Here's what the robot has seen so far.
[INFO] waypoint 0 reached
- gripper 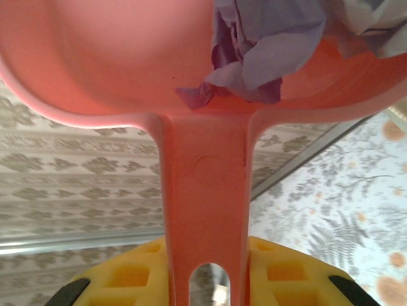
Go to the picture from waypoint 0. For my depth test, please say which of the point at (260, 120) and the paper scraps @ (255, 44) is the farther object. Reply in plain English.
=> In terms of distance to the camera, between the point at (260, 120) and the paper scraps @ (255, 44) the larger belongs to the paper scraps @ (255, 44).
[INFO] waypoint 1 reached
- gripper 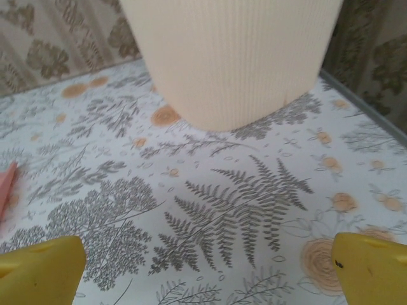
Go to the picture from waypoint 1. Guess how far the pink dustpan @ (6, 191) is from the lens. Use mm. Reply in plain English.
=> Seen from the camera, the pink dustpan @ (6, 191) lies at a depth of 262mm.
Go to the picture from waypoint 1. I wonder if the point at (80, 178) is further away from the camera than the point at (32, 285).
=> Yes.
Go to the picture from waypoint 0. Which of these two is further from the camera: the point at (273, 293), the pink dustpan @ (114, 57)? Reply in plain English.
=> Looking at the point at (273, 293) and the pink dustpan @ (114, 57), the one further back is the pink dustpan @ (114, 57).
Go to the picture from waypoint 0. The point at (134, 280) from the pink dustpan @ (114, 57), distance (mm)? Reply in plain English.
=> Straight-line distance, the point at (134, 280) to the pink dustpan @ (114, 57): 83mm.
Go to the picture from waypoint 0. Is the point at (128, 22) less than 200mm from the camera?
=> Yes.
